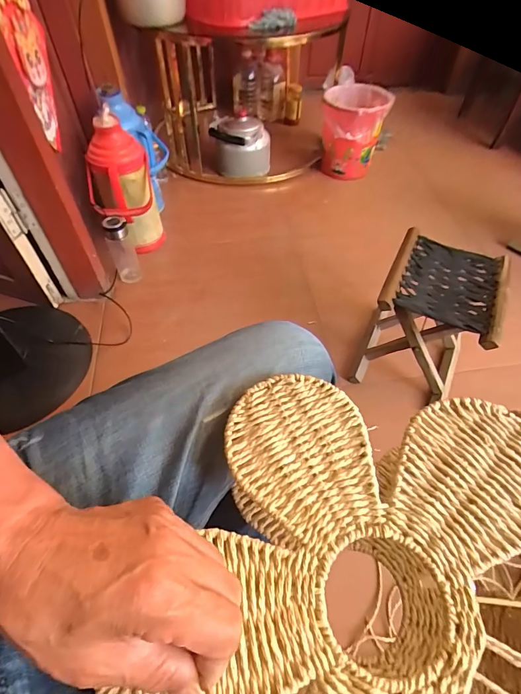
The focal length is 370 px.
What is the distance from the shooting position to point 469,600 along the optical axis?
0.786ft

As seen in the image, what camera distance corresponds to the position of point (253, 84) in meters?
1.754

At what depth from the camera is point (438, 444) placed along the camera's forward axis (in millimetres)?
292

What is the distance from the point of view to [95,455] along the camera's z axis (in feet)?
1.072

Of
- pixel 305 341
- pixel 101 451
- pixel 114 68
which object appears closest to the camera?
pixel 101 451

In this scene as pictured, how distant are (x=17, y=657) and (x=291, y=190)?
1.421 m

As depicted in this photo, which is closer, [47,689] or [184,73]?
[47,689]

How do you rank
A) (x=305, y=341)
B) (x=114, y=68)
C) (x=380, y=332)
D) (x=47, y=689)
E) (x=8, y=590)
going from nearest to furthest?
1. (x=8, y=590)
2. (x=47, y=689)
3. (x=305, y=341)
4. (x=380, y=332)
5. (x=114, y=68)

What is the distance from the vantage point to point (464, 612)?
236 mm

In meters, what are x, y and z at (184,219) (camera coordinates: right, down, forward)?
(-0.251, -0.418, 1.210)

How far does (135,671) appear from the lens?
19.4 cm

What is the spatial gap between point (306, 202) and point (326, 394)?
115.8 centimetres

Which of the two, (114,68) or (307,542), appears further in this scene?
(114,68)

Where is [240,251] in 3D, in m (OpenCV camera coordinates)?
(-0.066, -0.312, 1.204)

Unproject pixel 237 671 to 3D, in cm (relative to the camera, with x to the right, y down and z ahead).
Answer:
(-1.4, 20.1, 22.7)

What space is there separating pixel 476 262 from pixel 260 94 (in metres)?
1.405

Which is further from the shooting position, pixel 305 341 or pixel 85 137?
pixel 85 137

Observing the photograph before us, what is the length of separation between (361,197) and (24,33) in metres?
1.114

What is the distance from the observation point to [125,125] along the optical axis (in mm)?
1048

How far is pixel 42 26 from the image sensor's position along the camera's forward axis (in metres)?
0.924

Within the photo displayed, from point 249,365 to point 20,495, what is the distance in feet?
0.645

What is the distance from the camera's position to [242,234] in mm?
1238

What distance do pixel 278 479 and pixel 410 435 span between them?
11.3 cm
